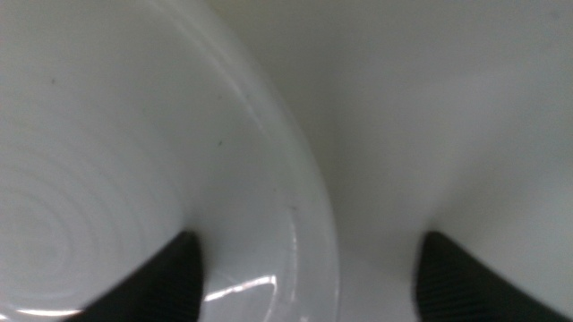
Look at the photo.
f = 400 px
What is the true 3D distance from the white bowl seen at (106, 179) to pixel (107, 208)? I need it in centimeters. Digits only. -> 1.0
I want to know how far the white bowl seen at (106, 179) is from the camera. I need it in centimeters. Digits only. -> 11.1
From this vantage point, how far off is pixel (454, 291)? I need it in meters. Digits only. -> 0.095
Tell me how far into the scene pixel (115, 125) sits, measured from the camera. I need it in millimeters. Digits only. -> 104
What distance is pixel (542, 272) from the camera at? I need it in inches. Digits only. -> 4.8
